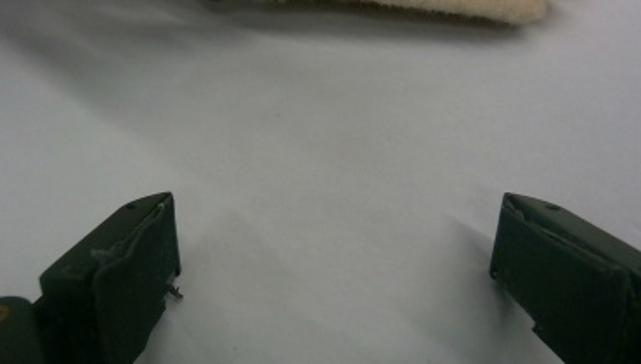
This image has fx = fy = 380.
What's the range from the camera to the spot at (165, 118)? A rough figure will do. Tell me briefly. I'd say 124 mm.
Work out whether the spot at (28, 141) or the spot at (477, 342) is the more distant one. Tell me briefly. I think the spot at (28, 141).
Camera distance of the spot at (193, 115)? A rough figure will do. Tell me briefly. Close to 125 mm.
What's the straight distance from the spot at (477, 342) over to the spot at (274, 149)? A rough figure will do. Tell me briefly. Just about 78 mm.
